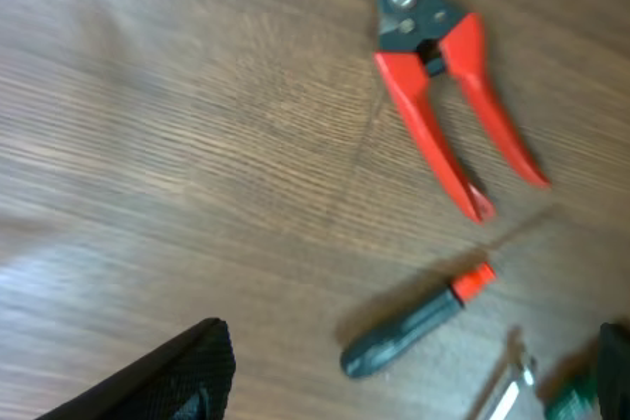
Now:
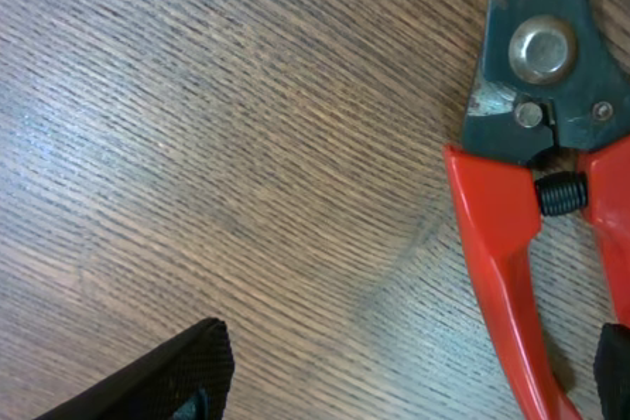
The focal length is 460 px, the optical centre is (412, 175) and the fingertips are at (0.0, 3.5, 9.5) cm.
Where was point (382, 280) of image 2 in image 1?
[359, 144]
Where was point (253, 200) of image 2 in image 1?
[281, 111]
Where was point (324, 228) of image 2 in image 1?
[321, 119]
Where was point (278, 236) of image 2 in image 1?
[297, 130]
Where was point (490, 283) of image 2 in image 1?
[410, 115]
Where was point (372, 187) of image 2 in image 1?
[342, 89]
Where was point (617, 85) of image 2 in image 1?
[443, 2]
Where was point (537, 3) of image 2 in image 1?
out of view
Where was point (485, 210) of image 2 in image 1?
[398, 75]
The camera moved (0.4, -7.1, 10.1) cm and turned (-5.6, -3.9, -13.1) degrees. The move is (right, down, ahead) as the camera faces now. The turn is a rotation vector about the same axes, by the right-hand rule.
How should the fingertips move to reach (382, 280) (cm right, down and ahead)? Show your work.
In image 1: (359, 144)
Lens distortion: small
Without the rotation = (359, 144) rotated by (5.6, 3.9, 13.1) degrees = (403, 91)
Disparity in y = 91 - 280 = -189 px
Pixels from centre = 91 - 175 = -84 px
Depth = (focal length · move down - pixels from centre · move ahead) / disparity = (460 · (-7.1) - (-84) · 10.1) / (-189) = (-3266 - (-848.4)) / (-189) = -2417.6 / (-189) = 12.8 cm
Right of the camera = (x - centre x) · depth / focal length = (382 - 412) · 12.8 / 460 = -0.8 cm
Down from the camera = (y - centre y) · depth / focal length = (280 - 175) · 12.8 / 460 = 2.9 cm
Offset = (right, down, depth) - fingertips = (-0.8, 2.9, 12.8) - (0.0, 3.5, 9.5) = (-0.8, -0.6, 3.3) cm
If I closed now, would that point be between the fingertips? no
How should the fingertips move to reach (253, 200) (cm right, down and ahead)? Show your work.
In image 1: (281, 111)
Lens distortion: small
Without the rotation = (281, 111) rotated by (5.6, 3.9, 13.1) degrees = (335, 41)
Disparity in y = 41 - 200 = -159 px
Pixels from centre = 41 - 175 = -134 px
Depth = (focal length · move down - pixels from centre · move ahead) / disparity = (460 · (-7.1) - (-134) · 10.1) / (-159) = (-3266 - (-1353.4)) / (-159) = -1912.6 / (-159) = 12.0 cm
Right of the camera = (x - centre x) · depth / focal length = (253 - 412) · 12.0 / 460 = -4.1 cm
Down from the camera = (y - centre y) · depth / focal length = (200 - 175) · 12.0 / 460 = 0.7 cm
Offset = (right, down, depth) - fingertips = (-4.1, 0.7, 12.0) - (0.0, 3.5, 9.5) = (-4.1, -2.8, 2.5) cm
If I closed now, would that point be between the fingertips? no
